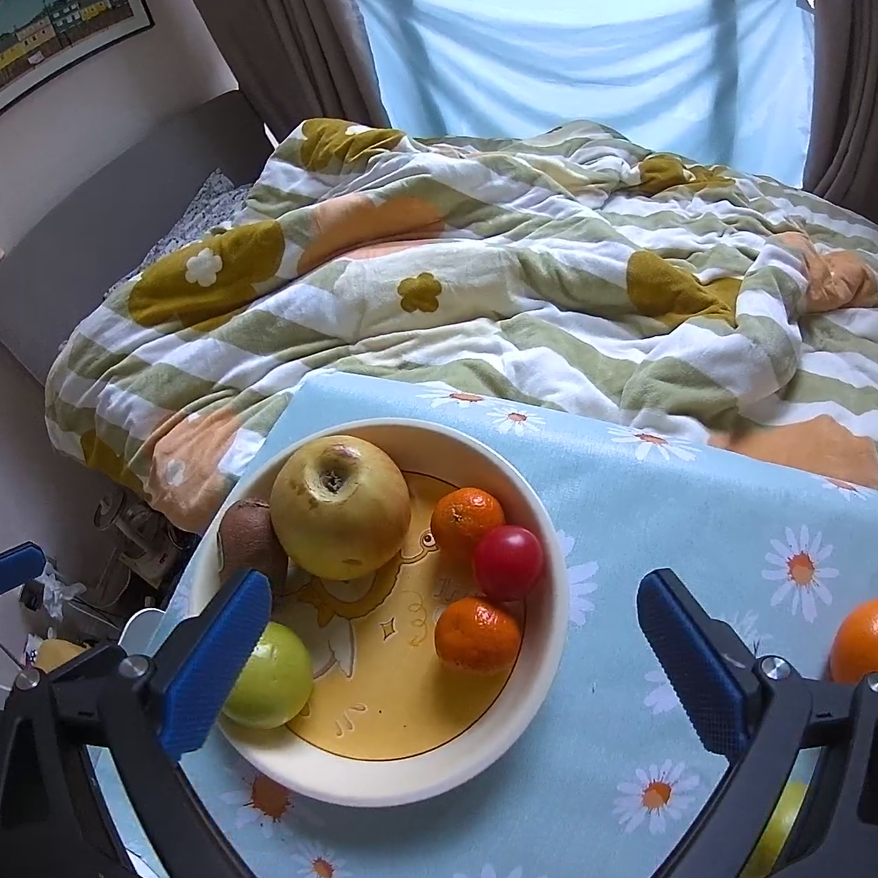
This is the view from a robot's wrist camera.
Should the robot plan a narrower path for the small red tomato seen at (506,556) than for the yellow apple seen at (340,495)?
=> Yes.
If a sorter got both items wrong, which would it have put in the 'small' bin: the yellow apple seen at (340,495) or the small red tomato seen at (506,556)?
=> The yellow apple.
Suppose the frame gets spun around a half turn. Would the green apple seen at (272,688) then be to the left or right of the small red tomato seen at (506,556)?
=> Right.
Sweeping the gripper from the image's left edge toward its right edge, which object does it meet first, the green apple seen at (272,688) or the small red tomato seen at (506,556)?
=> The green apple.
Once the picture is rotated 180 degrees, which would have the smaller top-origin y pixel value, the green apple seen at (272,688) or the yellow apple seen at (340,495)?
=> The green apple.
